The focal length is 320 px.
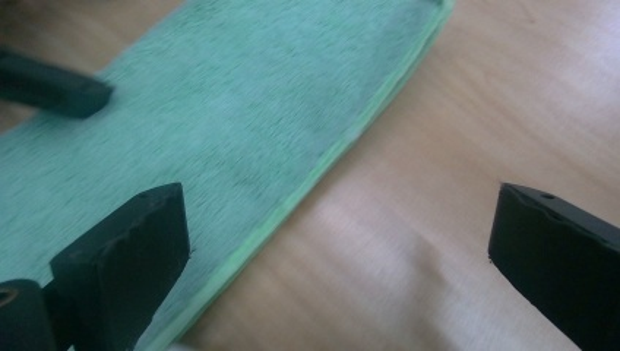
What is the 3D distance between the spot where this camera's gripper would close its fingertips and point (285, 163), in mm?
32

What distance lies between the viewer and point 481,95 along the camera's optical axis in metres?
0.155

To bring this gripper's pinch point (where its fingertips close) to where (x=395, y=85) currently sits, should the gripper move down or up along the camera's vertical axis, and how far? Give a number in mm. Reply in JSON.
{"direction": "up", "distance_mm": 48}

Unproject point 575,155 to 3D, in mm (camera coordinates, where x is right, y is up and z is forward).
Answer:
(119, 9, 141)

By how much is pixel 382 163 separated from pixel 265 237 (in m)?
0.061

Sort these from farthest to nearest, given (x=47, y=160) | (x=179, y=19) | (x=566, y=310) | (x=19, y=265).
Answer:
(x=179, y=19), (x=47, y=160), (x=19, y=265), (x=566, y=310)

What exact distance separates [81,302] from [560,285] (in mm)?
94

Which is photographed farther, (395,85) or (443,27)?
(443,27)

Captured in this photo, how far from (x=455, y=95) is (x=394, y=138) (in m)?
0.040

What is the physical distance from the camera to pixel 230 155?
138 millimetres

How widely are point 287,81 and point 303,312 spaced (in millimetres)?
102

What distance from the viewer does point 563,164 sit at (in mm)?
139

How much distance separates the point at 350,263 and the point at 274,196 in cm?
4.1

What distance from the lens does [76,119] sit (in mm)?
147

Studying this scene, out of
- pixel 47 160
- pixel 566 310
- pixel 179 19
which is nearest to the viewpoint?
pixel 566 310

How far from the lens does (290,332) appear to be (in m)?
0.116

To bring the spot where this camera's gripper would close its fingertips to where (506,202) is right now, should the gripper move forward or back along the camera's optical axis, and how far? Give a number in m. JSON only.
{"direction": "back", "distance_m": 0.033}

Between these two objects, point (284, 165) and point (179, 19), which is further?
point (179, 19)

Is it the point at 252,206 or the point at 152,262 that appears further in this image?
the point at 252,206

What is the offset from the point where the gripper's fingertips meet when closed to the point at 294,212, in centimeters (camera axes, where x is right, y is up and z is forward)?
(-1.5, -0.9, 2.2)

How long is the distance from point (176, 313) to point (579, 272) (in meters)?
0.114

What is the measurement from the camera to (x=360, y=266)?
125mm

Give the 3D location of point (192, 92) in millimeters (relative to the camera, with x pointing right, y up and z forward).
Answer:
(-57, 40, 153)

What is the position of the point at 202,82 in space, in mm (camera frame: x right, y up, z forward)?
(-52, 45, 155)

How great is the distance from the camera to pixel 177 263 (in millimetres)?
80

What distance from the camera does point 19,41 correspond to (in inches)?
7.11

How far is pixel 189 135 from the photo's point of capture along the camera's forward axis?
14.4 centimetres
